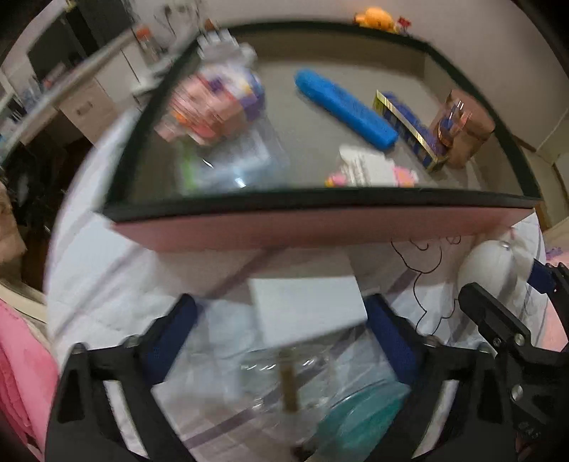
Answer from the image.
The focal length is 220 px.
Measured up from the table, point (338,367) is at 0.0 inches.
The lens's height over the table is 4.6 inches.
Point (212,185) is 1.2 inches above the table.
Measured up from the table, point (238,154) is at 1.3 inches.
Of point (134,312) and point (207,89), point (207,89) is higher.
